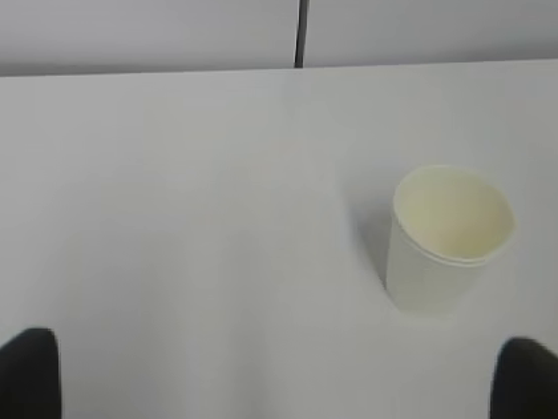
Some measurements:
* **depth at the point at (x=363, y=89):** 58 centimetres
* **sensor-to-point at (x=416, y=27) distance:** 60 centimetres
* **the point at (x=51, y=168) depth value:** 50 centimetres
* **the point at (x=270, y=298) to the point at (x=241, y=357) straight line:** 5 centimetres
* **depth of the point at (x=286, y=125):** 55 centimetres
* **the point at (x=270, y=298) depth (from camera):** 44 centimetres
